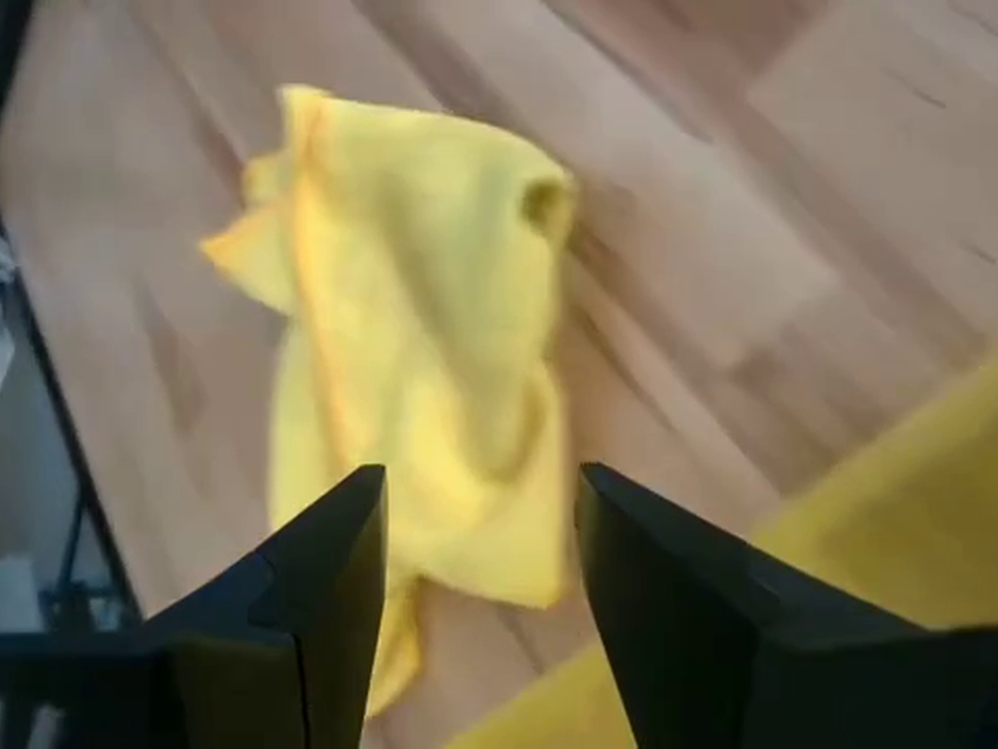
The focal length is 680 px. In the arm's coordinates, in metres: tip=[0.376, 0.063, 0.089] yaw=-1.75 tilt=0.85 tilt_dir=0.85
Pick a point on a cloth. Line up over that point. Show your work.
Cloth: pixel (398, 238)
Spot straight below the gripper: (700, 459)
Gap right in the image ≈ -0.081 m
Gap up in the image ≈ 0.066 m
Image right, in the arm's axes = (cos(yaw), sin(yaw)) = (cos(-1.75), sin(-1.75)) = (-0.178, -0.984)
Image up, in the arm's axes = (-sin(yaw), cos(yaw)) = (0.984, -0.178)
Move = gap right × image right + gap up × image up = -0.081 × (-0.178, -0.984) + 0.066 × (0.984, -0.178) = (0.079, 0.068) m
Target = tip + move = (0.376, 0.063) + (0.079, 0.068) = (0.455, 0.131) m
Length of the move = √(0.079² + 0.068²) = 0.104 m
Lined up before moving (within 0.02 m)? 0.104 ≥ 0.02, so no
